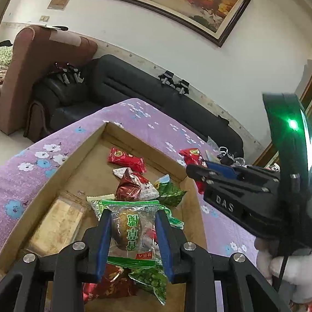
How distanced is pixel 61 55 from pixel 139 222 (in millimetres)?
1447

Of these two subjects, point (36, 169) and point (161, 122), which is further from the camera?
point (161, 122)

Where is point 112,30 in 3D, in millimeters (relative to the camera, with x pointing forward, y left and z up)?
(1436, 417, 1426)

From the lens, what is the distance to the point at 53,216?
0.134 metres

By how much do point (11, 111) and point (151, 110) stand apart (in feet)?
3.532

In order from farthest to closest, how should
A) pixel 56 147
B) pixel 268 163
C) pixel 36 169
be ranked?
pixel 268 163 > pixel 56 147 > pixel 36 169

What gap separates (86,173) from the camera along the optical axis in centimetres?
22.2

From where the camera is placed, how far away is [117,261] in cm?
9.6

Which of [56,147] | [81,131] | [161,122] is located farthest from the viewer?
[161,122]

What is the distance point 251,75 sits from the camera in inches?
60.89

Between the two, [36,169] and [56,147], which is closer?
[36,169]

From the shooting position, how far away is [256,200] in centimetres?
11.0

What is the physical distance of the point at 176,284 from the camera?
16.2 centimetres

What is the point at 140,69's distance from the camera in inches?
61.57

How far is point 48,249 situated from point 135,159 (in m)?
0.206

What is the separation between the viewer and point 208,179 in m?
0.157

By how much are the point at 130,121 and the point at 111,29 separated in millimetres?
1683

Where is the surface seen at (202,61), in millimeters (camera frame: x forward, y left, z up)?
(1553, -529, 1012)

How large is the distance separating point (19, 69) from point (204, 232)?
4.235ft

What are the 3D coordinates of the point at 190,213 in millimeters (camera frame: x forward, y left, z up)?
(271, -60, -96)

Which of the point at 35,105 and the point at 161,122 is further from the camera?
the point at 35,105

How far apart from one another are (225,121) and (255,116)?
45.1 cm

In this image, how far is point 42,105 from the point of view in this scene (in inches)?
39.94
